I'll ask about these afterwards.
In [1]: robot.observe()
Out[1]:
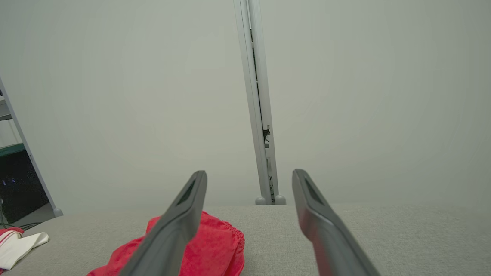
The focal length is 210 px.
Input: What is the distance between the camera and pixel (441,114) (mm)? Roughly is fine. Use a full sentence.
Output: The estimated depth of pixel (441,114) from the camera is 581 mm.
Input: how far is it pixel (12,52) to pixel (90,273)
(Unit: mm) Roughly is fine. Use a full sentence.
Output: Pixel (12,52) and pixel (90,273) sit about 972 mm from each other.
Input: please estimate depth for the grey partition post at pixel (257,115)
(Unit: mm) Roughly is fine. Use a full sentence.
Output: From the lens, the grey partition post at pixel (257,115) is about 700 mm away.
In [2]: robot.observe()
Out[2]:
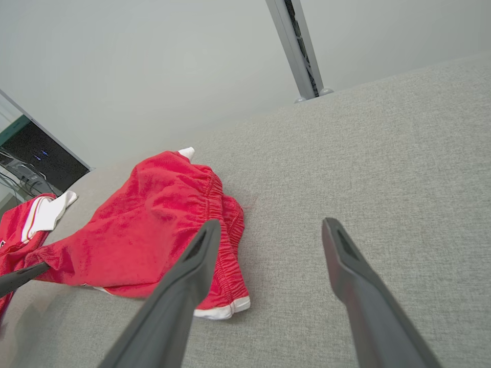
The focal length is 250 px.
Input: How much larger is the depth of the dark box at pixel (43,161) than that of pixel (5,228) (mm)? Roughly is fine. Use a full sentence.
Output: With pixel (5,228) set to zero depth, the dark box at pixel (43,161) sits at 995 mm.
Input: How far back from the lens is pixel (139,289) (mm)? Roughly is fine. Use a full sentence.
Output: The distance between the lens and pixel (139,289) is 244 mm.
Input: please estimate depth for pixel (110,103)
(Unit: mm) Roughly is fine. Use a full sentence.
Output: The estimated depth of pixel (110,103) from the camera is 843 mm.
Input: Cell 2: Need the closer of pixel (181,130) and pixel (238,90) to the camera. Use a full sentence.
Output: Of pixel (181,130) and pixel (238,90), nearest the camera position is pixel (238,90).
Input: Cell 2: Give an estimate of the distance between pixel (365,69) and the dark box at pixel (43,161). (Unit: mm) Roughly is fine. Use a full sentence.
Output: The estimated distance from the dark box at pixel (43,161) to pixel (365,69) is 1749 mm.
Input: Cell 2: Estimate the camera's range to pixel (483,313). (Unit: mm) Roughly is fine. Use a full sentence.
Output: The distance between the camera and pixel (483,313) comes out to 128 mm.
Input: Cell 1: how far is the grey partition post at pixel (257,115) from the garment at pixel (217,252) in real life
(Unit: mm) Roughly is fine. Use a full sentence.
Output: As the crow flies, the garment at pixel (217,252) to the grey partition post at pixel (257,115) is 503 mm.
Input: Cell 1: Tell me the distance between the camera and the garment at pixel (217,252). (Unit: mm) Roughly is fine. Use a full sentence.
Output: Measured from the camera, the garment at pixel (217,252) is 249 mm away.
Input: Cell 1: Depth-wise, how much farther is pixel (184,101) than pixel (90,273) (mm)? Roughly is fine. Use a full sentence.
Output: From the camera, pixel (184,101) is more distant than pixel (90,273) by 452 mm.
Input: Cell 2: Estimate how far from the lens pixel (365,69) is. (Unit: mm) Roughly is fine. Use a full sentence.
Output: Pixel (365,69) is at a depth of 586 mm.
